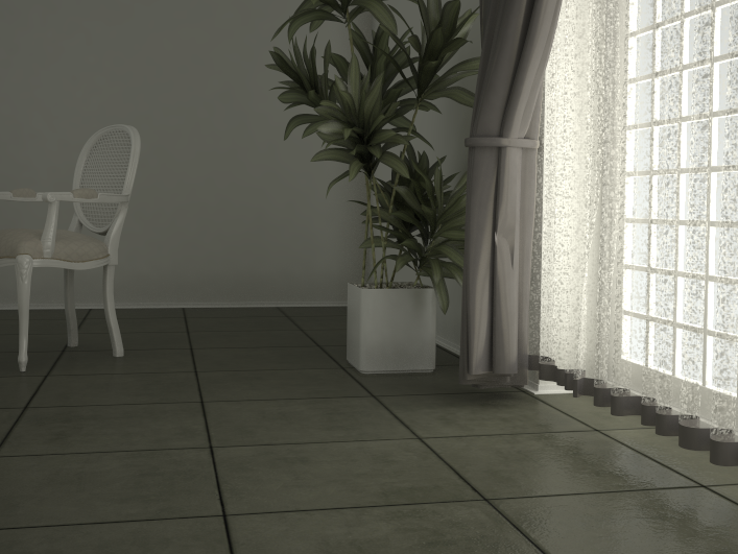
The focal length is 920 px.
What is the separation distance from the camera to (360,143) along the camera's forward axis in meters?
3.68

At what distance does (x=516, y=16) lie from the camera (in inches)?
115

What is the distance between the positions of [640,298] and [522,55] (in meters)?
0.89

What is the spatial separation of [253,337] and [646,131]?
2705 millimetres

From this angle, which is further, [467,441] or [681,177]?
[467,441]

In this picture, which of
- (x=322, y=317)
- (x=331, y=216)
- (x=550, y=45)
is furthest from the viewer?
(x=331, y=216)

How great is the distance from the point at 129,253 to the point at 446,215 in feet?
9.73

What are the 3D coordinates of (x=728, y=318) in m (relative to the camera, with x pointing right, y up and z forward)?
(0.84, -0.10, 2.16)

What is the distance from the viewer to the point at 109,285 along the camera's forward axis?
4141mm

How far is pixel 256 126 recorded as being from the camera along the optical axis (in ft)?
20.2

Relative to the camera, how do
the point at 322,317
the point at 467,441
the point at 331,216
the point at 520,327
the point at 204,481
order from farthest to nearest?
the point at 331,216
the point at 322,317
the point at 520,327
the point at 467,441
the point at 204,481

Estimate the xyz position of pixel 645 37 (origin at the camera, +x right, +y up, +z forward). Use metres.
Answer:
(0.80, 0.69, 2.61)

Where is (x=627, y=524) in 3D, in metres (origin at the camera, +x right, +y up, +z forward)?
(0.57, -0.55, 2.07)

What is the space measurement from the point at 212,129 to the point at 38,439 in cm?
367

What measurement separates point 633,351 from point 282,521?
3.90 feet

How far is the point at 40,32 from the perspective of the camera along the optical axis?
5.81 metres

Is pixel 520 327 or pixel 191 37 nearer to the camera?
pixel 520 327

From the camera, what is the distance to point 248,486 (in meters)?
2.31

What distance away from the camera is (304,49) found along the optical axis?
375cm

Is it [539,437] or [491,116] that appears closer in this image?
[539,437]

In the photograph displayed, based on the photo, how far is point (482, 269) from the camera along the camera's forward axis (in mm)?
3219

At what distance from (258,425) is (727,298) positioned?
4.86ft

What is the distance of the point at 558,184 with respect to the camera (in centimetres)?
316
